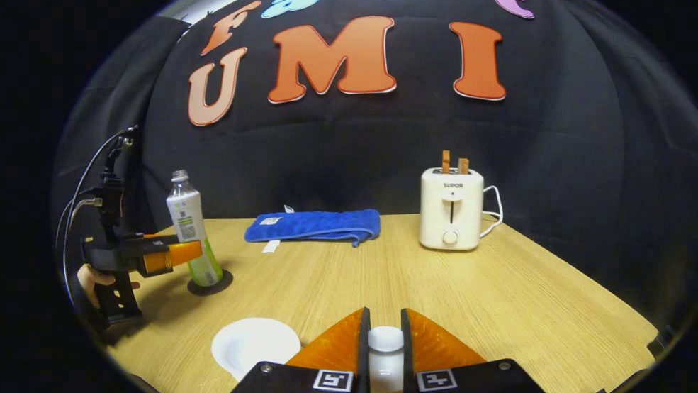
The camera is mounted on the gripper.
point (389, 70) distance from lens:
55.1 centimetres
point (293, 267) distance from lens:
41.4 centimetres
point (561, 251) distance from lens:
48.2 centimetres
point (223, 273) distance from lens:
37.6 centimetres
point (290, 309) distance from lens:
28.1 centimetres
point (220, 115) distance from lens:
65.3 centimetres
